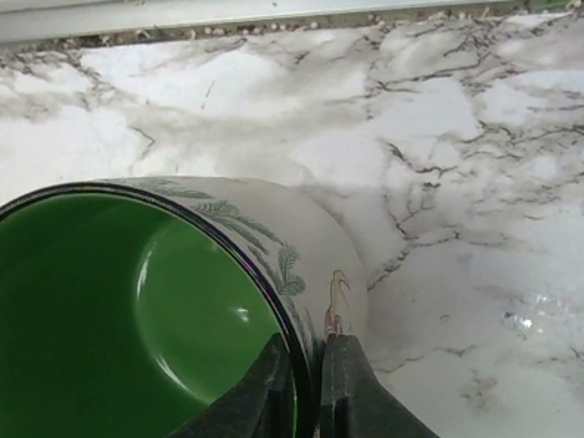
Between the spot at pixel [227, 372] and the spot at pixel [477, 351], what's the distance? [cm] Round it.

Approximately 11 cm

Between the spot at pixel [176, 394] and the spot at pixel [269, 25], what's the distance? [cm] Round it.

Approximately 18 cm

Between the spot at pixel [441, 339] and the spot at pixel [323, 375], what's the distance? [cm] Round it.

Approximately 14 cm

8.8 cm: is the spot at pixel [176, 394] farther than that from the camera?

Yes

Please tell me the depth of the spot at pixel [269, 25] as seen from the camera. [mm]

Approximately 296 mm

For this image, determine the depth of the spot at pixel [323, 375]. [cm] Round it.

Approximately 11 cm

